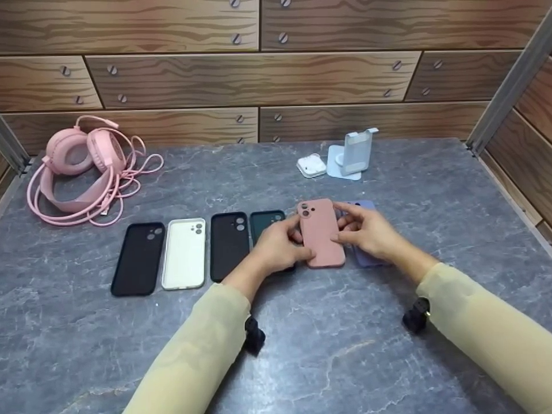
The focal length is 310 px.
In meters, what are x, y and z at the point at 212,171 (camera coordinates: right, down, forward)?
(-0.152, -0.085, 0.734)

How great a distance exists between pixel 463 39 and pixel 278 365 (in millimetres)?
739

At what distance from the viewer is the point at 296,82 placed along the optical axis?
27.58 inches

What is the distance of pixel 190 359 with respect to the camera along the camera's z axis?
36.5 cm

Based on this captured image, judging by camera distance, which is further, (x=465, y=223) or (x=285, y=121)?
(x=285, y=121)

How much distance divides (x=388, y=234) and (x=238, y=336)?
0.950 ft

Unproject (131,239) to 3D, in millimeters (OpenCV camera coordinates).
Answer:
(-280, 64, 594)

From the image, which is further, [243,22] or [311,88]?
[311,88]

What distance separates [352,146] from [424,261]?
31.1 cm

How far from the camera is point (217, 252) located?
23.41 inches

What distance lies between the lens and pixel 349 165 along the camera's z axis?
0.730 meters

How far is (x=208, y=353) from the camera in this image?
14.93 inches

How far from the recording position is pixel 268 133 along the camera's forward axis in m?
0.794

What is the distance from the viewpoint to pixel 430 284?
465mm

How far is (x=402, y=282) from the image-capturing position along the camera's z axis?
581 mm

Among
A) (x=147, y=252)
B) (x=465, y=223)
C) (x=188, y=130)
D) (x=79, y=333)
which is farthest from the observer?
(x=188, y=130)

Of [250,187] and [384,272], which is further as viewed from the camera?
[250,187]

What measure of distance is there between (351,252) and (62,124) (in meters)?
0.700

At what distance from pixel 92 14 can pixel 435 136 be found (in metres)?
0.847

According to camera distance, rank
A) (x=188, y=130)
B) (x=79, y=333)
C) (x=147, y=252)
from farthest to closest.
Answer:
(x=188, y=130) > (x=147, y=252) > (x=79, y=333)

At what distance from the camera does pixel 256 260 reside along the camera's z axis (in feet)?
1.606

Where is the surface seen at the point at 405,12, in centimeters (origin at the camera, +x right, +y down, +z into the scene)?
(25.3, -38.1, 61.4)

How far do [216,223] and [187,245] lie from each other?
7.4 centimetres
